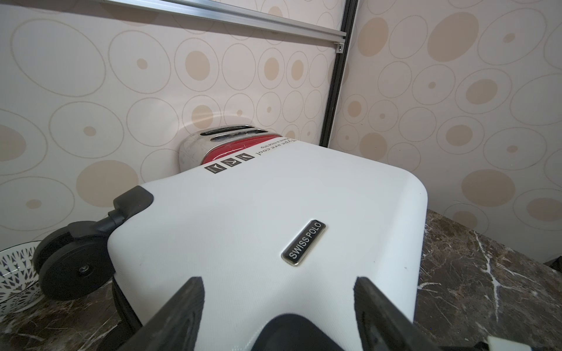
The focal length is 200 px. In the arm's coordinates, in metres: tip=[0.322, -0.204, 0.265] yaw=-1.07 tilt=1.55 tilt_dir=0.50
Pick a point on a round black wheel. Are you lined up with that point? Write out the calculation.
Round black wheel: pixel (77, 269)
Where the gripper would land, going straight down: (275, 330)
Error right in the image ≈ -0.177 m
Error up in the image ≈ 0.057 m
Image right, in the arm's axes = (cos(yaw), sin(yaw)) = (cos(-1.07), sin(-1.07)) = (0.480, -0.877)
Image up, in the arm's axes = (-sin(yaw), cos(yaw)) = (0.877, 0.480)
Move = error right × image right + error up × image up = -0.177 × (0.480, -0.877) + 0.057 × (0.877, 0.480) = (-0.035, 0.183) m
Target = tip + move = (0.322, -0.204) + (-0.035, 0.183) = (0.287, -0.021) m
Length of the move = √((-0.035)² + 0.183²) = 0.186 m
Lined up (within 0.02 m)? 0.186 ≥ 0.02, so no
